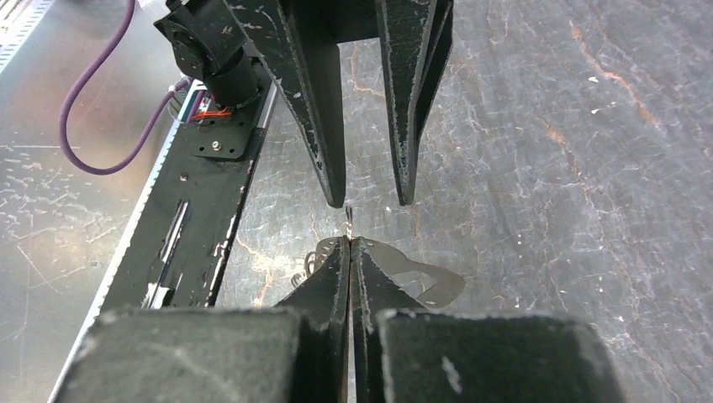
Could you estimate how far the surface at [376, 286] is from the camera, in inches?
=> 3.6in.
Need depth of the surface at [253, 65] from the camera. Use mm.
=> 487mm.
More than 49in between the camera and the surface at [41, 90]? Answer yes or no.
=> No.
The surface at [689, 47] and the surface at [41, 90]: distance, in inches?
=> 34.2in.
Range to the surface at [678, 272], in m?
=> 0.319m.
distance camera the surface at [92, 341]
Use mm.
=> 32mm.
